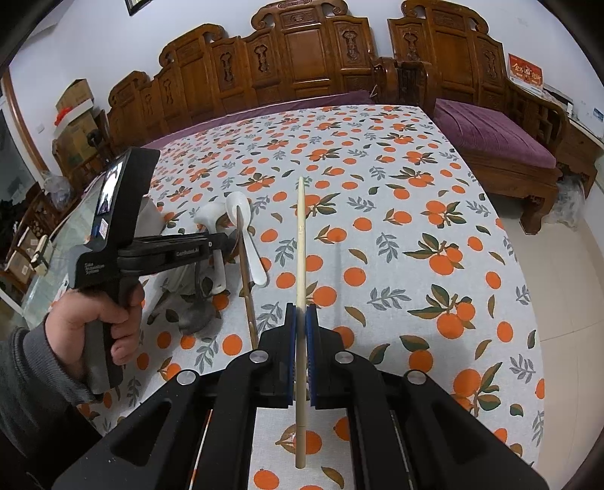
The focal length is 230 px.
### Going by depth from the camera, is point (400, 284) the nearer one relative to point (190, 81)?
Yep.

### How far do you reckon point (190, 81) is from point (144, 113)? (Unit: metres) Round it.
0.50

### Estimate depth: point (340, 376). (Unit: metres) Round it.
0.07

### Guess how far point (309, 274) is from the lens. (Unit: metres) Round it.
0.23

